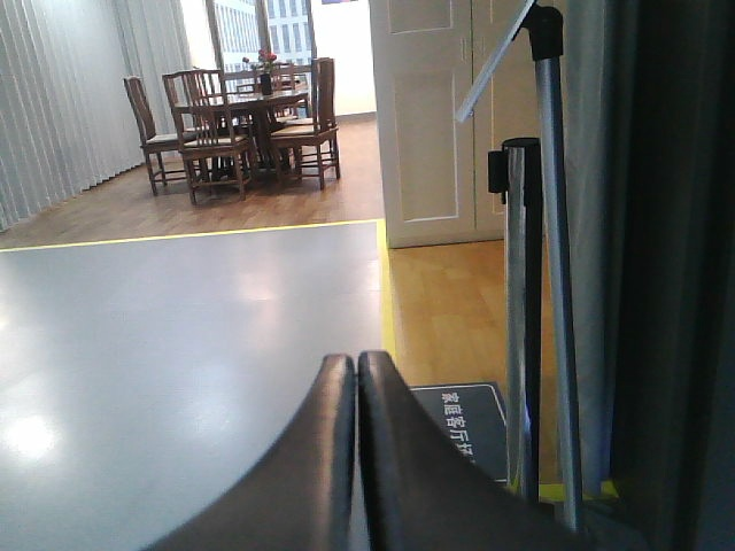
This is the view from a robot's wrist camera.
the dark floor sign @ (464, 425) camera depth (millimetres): 1566
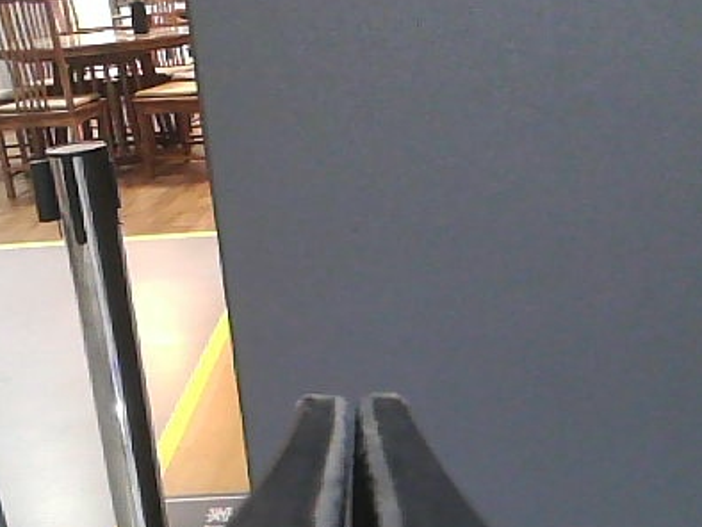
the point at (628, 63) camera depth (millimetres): 460
